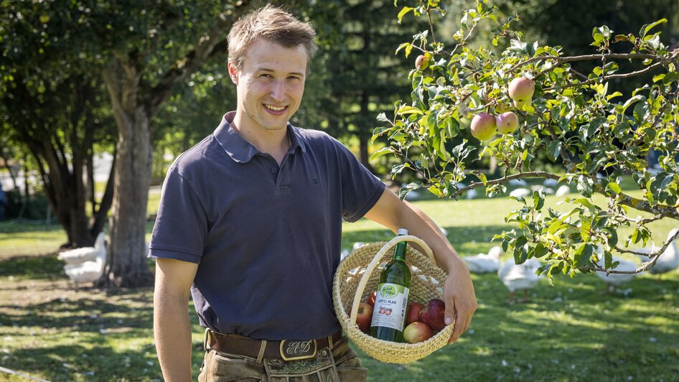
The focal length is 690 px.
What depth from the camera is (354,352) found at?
8.58ft

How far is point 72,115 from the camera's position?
1305 cm

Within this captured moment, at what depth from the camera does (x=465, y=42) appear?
276 centimetres

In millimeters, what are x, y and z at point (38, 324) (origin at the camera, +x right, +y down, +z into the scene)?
(-3517, 1555, 8094)

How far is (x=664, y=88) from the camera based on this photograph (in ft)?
8.56

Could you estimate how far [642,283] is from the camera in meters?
9.15

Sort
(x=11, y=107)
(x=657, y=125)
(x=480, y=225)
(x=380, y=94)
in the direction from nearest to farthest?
(x=657, y=125), (x=11, y=107), (x=480, y=225), (x=380, y=94)

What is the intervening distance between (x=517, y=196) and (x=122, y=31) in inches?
234

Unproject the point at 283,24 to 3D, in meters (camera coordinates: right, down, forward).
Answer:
(-0.19, -0.56, 2.33)

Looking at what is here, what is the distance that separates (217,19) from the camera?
862 cm

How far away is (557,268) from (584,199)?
1.12 ft

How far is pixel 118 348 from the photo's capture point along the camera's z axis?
271 inches

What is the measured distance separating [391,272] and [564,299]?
6469 millimetres

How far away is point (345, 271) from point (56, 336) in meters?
5.92

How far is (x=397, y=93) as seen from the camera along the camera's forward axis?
2606 cm

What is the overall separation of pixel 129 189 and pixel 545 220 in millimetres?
7819

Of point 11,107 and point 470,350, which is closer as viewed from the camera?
point 470,350

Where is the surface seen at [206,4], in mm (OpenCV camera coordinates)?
(-1605, -2245, 8352)

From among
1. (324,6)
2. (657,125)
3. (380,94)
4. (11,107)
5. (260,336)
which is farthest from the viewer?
(380,94)

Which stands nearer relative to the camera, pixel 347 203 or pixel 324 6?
pixel 347 203

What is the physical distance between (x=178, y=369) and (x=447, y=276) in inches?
40.6

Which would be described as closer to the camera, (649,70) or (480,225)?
(649,70)

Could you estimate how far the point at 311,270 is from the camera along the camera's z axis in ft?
7.89
